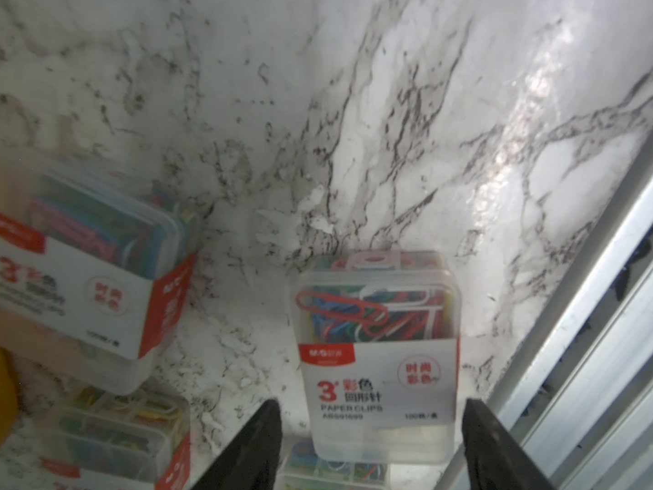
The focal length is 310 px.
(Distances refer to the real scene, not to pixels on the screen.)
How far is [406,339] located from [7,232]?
0.385 feet

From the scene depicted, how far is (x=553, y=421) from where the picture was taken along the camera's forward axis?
0.117 m

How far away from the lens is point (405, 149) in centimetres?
9.0

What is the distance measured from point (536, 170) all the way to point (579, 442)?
4.59 inches

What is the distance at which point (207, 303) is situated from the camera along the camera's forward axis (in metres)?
0.127

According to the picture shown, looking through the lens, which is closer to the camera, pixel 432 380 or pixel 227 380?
pixel 432 380

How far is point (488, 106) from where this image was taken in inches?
3.19

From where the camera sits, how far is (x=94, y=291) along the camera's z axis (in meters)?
0.103

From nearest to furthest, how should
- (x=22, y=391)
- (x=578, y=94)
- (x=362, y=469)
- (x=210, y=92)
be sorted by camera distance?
(x=578, y=94), (x=210, y=92), (x=362, y=469), (x=22, y=391)

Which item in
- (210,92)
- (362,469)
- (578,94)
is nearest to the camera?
(578,94)

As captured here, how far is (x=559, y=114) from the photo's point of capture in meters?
0.078

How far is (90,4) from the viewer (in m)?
0.093

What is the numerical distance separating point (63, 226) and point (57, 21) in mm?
54

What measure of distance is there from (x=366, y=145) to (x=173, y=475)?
0.157 meters

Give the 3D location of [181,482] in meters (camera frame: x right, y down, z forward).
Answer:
(-0.068, 0.106, 0.158)

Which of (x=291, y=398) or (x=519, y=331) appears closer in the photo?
(x=519, y=331)

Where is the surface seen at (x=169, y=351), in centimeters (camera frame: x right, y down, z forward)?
(-6.6, 4.2, 14.1)

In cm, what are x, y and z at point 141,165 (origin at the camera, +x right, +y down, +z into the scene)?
(-6.0, -2.5, 11.0)

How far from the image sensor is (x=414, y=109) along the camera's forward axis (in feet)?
0.280

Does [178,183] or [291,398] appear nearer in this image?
[178,183]

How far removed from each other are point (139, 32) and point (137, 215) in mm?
48

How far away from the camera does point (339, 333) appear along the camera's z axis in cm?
9.0

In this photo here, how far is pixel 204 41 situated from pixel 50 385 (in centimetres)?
16.4
